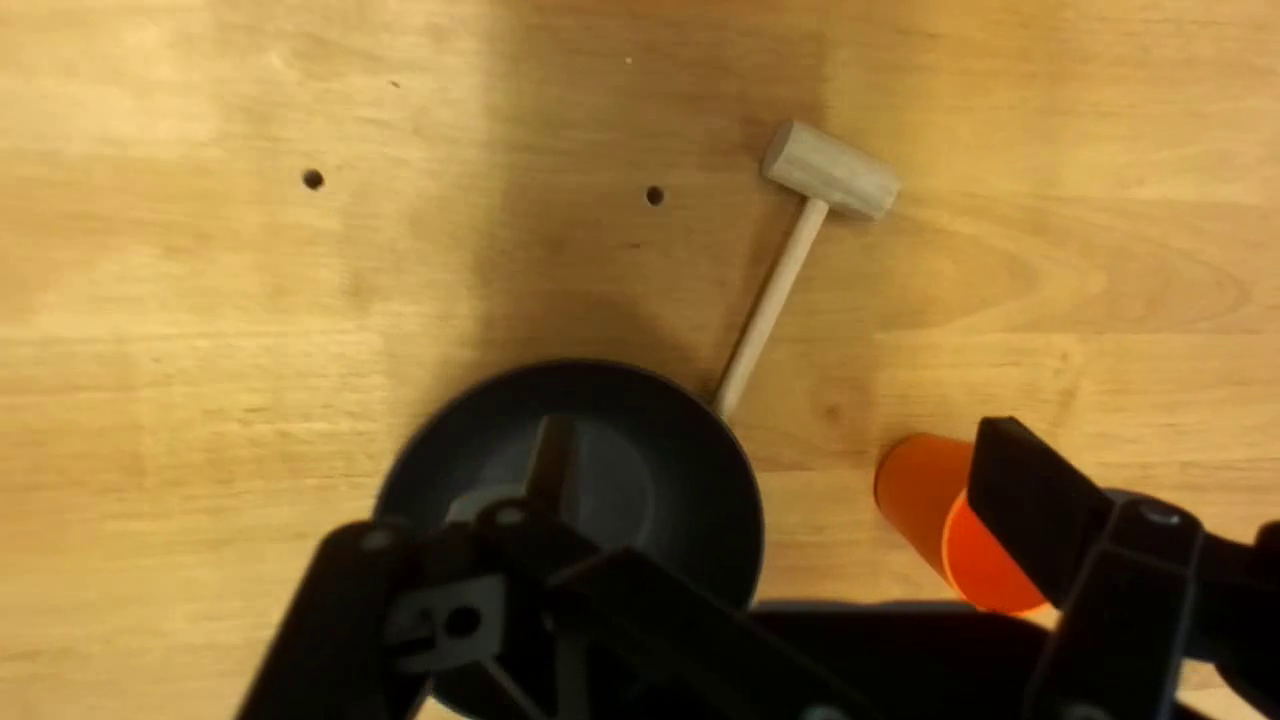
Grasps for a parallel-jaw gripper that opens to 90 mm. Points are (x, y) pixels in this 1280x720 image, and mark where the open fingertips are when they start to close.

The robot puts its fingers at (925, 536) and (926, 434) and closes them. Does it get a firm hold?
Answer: No

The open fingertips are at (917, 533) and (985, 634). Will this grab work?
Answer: No

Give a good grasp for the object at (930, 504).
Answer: [[870, 504], [968, 496]]

